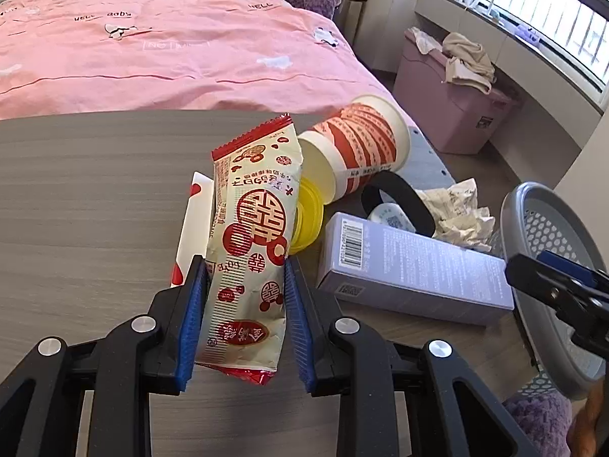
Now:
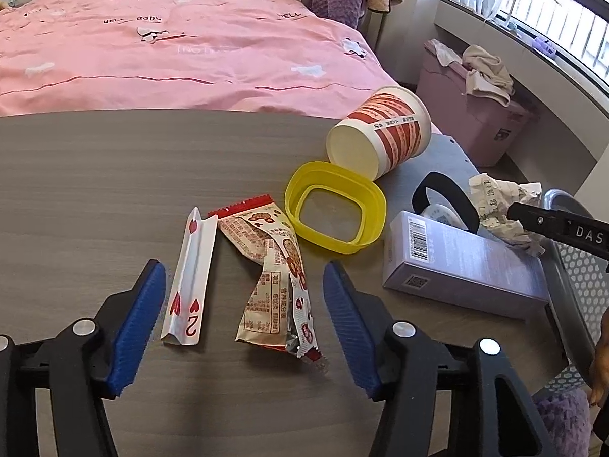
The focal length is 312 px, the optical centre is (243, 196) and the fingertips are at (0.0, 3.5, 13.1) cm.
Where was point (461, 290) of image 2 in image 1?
[403, 298]
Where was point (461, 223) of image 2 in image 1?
[410, 225]
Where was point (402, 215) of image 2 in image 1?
[336, 217]
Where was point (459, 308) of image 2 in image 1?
[405, 315]
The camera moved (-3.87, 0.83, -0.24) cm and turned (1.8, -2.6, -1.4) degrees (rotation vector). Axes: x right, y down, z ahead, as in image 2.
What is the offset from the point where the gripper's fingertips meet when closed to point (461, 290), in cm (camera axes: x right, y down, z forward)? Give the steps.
Match in image 1: (403, 298)
Lens distortion: too large to triangulate
Estimated depth ≈ 15.9 cm
Right of the camera ≈ 14.1 cm
Down from the camera ≈ 6.1 cm
From the fingertips = (right, down, depth) − fingertips = (14.1, 6.1, 15.9) − (0.0, 3.5, 13.1) = (14.1, 2.6, 2.8) cm
Between the fingers? no
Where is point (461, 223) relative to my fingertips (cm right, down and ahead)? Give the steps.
Match in image 1: (410, 225)
Lens distortion: too large to triangulate
Estimated depth ≈ 20.3 cm
Right of the camera ≈ 17.4 cm
Down from the camera ≈ 2.2 cm
From the fingertips = (right, down, depth) − fingertips = (17.4, 2.2, 20.3) − (0.0, 3.5, 13.1) = (17.4, -1.3, 7.2) cm
Between the fingers? no
